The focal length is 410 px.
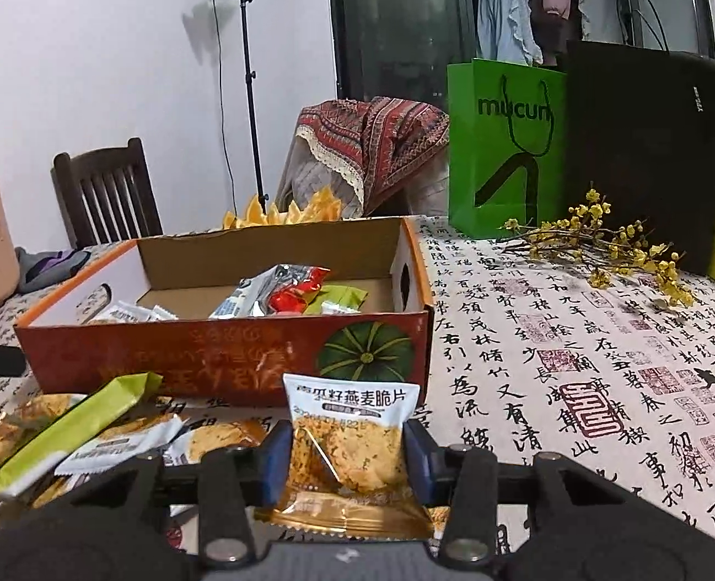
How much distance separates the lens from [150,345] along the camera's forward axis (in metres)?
0.244

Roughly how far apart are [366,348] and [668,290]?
0.373 metres

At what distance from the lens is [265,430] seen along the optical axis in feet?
0.794

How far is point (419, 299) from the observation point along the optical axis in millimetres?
253

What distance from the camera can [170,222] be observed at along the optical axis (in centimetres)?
143.4

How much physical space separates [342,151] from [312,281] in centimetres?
91.9

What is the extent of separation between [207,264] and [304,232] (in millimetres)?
125

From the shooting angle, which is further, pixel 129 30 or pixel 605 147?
pixel 129 30

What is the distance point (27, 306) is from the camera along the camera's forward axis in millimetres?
484

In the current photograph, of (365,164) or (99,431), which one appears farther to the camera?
(365,164)

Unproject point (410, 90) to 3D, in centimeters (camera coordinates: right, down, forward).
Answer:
(27.3, -102.9, 191.0)

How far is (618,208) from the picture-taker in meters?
0.505

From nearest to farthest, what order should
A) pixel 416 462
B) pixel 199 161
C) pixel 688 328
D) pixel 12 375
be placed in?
1. pixel 416 462
2. pixel 12 375
3. pixel 688 328
4. pixel 199 161

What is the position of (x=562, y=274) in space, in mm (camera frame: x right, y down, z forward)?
(245, -24, 450)

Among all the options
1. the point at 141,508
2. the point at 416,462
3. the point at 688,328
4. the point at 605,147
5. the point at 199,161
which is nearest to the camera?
the point at 141,508

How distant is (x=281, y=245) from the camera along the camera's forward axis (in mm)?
450

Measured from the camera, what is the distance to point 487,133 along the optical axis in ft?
1.754

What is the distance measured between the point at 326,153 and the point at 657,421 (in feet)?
3.692

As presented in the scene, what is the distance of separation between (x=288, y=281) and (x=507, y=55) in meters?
2.533

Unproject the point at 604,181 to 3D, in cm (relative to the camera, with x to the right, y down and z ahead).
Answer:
(36.1, -17.0, 51.1)

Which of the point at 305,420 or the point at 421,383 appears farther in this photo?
the point at 421,383

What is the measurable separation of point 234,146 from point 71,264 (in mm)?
1283

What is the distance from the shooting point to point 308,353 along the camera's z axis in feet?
0.795
